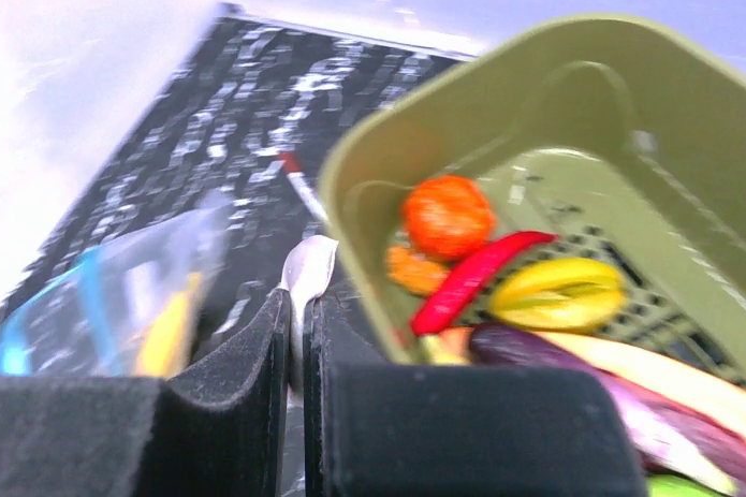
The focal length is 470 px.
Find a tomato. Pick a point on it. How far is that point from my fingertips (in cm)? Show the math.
Where the fingertips would meet: at (300, 298), depth ≈ 14.9 cm
Tomato: at (448, 216), depth ≈ 39.7 cm
Forward = object depth - fingertip depth = 39.7 - 14.9 = 24.8 cm
Right of the fingertips ≈ 11.2 cm
Down from the fingertips ≈ -4.1 cm
Straight-line distance = √(forward² + right² + down²) = √(24.8² + 11.2² + (-4.1)²) = 27.5 cm
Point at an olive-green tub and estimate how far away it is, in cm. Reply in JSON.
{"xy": [558, 90], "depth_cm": 39.8}
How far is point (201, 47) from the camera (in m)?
0.750
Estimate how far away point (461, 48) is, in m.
0.575
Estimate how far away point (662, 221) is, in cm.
40.8
